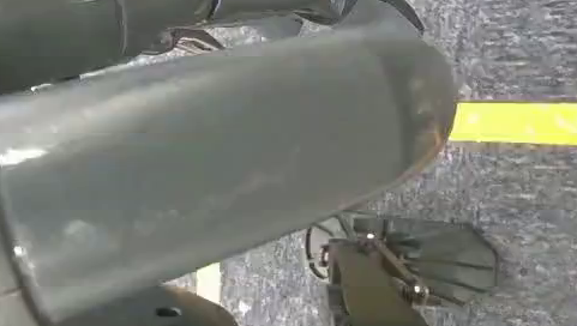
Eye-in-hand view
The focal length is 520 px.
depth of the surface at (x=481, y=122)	59.1 cm
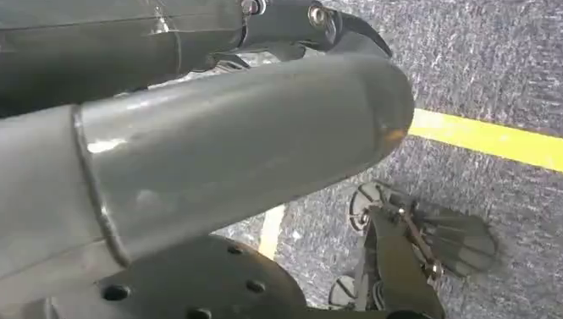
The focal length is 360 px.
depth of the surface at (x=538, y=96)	49.0 cm
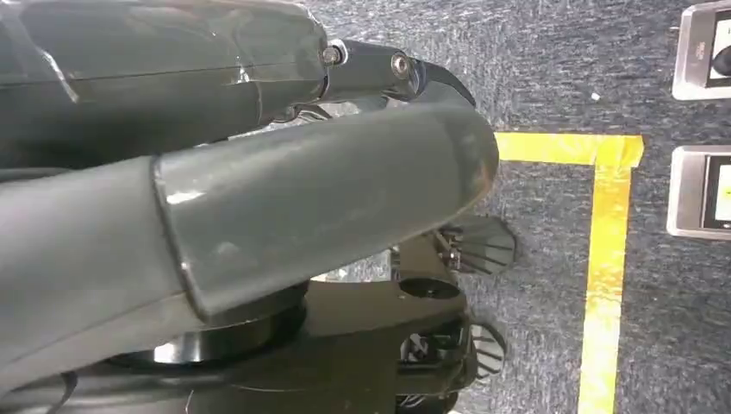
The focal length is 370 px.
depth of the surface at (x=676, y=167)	48.5 cm
